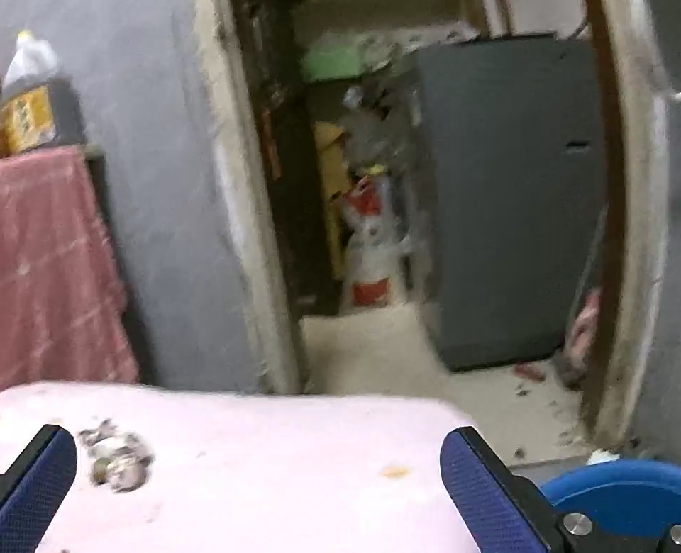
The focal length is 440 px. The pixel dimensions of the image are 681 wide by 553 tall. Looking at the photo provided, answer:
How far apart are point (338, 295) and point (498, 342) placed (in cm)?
70.0

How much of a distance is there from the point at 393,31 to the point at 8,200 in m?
1.722

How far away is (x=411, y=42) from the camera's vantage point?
5.537 feet

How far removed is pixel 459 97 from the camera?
3.031ft

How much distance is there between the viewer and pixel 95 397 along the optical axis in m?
0.327

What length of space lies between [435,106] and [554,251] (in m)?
0.467

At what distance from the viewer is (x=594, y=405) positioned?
0.837 metres

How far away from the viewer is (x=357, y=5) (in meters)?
1.644

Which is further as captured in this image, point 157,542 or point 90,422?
point 90,422

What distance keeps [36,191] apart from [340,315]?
125.8cm

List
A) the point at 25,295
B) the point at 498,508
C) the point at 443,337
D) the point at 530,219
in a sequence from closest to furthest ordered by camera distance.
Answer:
the point at 498,508 < the point at 25,295 < the point at 530,219 < the point at 443,337

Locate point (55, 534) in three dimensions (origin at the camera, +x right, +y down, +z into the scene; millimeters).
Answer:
(-162, 155, 184)

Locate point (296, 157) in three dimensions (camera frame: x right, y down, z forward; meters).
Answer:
(-0.142, -0.407, 1.456)

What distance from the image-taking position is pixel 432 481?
0.721 ft

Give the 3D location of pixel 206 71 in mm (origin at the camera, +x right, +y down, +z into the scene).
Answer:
(-195, -327, 610)

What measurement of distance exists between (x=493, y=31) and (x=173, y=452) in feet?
6.199

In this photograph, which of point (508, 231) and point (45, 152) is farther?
point (508, 231)

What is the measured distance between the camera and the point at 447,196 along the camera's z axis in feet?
3.288

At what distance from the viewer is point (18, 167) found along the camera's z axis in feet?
1.440

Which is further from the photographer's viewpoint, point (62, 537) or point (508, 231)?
point (508, 231)

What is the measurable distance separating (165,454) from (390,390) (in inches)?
37.38

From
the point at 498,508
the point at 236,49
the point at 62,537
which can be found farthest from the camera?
the point at 236,49

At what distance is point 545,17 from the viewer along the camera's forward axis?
3.694 feet
